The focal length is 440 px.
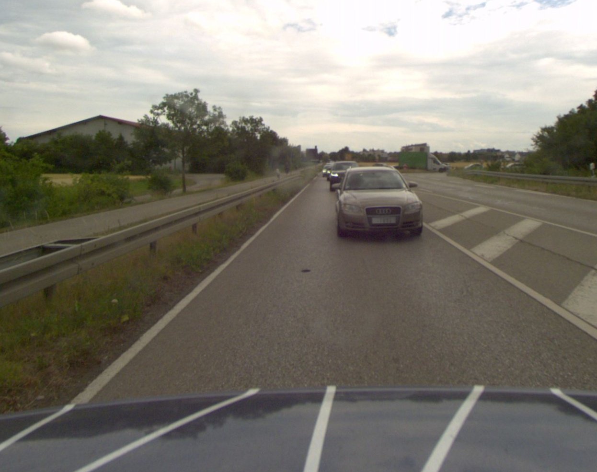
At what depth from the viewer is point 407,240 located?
910 cm

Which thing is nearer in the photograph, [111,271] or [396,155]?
[111,271]

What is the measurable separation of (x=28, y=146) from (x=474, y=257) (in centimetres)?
7321

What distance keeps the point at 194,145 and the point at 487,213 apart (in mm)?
19032

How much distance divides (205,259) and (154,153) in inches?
2442

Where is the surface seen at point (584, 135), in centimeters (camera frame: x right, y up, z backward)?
(2188, 758, -3086)

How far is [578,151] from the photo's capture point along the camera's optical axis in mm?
30480

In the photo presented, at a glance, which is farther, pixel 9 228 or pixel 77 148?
pixel 77 148

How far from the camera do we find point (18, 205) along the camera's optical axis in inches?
525

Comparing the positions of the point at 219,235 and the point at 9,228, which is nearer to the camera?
the point at 219,235

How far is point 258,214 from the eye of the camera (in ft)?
43.2

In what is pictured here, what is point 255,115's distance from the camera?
6242cm

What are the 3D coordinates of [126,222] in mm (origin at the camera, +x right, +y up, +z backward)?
(-5226, 495, -13986)

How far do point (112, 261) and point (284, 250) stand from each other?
12.6ft

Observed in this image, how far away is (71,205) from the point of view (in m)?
17.2

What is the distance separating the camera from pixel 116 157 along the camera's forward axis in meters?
66.8

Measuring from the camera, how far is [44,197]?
14.6 m

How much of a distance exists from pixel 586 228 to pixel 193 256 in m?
8.79

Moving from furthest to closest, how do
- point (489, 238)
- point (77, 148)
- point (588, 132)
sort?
1. point (77, 148)
2. point (588, 132)
3. point (489, 238)

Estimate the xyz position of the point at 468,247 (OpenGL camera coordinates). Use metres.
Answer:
(3.24, -0.20, -8.14)

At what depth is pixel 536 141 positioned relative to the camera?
33183 mm

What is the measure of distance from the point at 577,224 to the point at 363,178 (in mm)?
5414

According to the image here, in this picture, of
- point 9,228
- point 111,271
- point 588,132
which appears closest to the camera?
point 111,271
